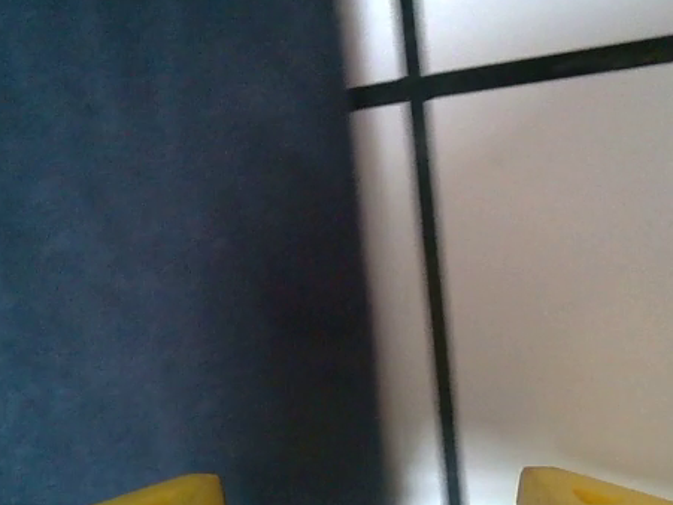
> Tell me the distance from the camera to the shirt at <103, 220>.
12.5 centimeters or so.
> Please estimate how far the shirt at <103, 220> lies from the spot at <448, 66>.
Roughly 7.6 centimeters.
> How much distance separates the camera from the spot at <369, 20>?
Looks like 10.0 centimeters.
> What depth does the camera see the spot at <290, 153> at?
Close to 10.8 centimeters.
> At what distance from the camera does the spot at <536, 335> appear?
9.9 centimeters, roughly.
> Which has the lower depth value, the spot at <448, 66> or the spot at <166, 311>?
Closer: the spot at <448, 66>
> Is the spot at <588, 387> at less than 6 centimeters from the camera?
No.
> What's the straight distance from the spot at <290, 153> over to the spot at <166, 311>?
It comes to 4.3 centimeters.
